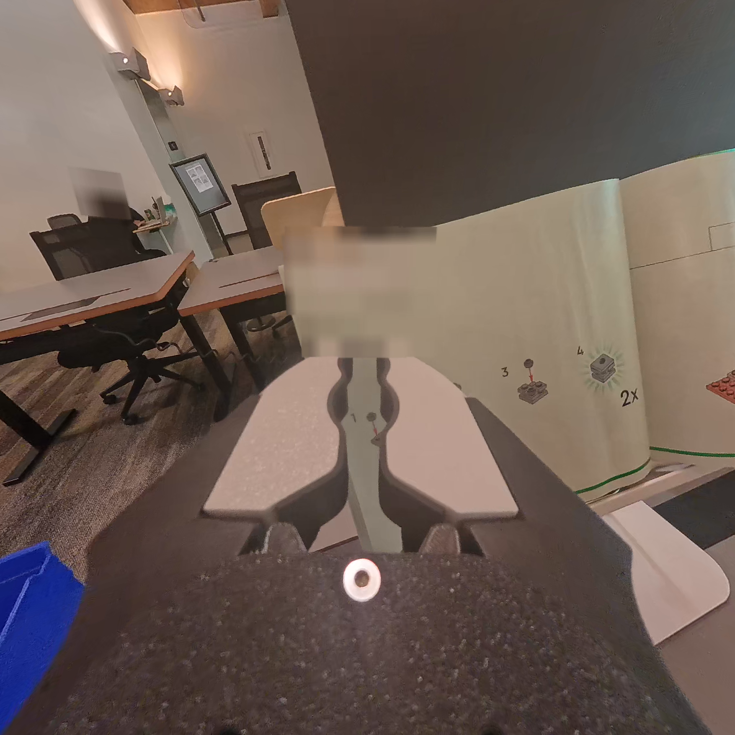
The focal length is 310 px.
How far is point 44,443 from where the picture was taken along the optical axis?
174.3 centimetres

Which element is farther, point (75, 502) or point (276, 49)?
point (276, 49)

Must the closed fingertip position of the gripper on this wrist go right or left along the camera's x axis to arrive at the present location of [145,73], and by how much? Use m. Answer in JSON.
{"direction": "left", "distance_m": 2.537}

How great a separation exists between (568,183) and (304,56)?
14.8 cm

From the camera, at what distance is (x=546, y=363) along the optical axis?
0.170 metres

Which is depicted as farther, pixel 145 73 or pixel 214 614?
pixel 145 73

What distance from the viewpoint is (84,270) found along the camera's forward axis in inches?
74.07

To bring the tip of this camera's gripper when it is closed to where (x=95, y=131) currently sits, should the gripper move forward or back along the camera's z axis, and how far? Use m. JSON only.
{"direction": "forward", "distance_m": 2.869}

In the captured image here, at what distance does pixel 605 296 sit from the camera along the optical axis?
0.172 meters

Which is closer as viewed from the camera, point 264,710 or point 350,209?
point 264,710

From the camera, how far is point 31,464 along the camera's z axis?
162.1 centimetres

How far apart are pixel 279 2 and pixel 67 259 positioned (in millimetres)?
5311

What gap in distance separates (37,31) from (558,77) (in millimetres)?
4692

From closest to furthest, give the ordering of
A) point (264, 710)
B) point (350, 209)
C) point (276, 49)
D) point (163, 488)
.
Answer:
point (264, 710) < point (163, 488) < point (350, 209) < point (276, 49)

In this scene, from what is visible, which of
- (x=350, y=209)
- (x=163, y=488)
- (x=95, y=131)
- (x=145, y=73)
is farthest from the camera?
(x=145, y=73)

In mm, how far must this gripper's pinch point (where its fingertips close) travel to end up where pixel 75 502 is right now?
1932

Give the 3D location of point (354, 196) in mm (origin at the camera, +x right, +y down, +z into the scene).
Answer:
(-7, -86, 156)

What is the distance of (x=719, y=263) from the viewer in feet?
0.559

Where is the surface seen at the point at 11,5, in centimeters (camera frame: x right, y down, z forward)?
(-291.7, -296.4, 252.5)

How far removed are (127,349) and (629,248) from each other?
6.475 feet

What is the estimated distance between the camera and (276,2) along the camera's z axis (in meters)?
4.345

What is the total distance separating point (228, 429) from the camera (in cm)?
8.1

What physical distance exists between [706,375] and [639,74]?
171 millimetres

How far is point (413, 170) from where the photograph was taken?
0.157 metres

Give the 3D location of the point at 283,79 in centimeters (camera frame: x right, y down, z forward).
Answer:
(-129.8, -442.3, 474.1)

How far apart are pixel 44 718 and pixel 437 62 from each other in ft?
0.779

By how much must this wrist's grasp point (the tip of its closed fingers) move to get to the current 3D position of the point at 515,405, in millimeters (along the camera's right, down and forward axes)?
(83, 30, 27)
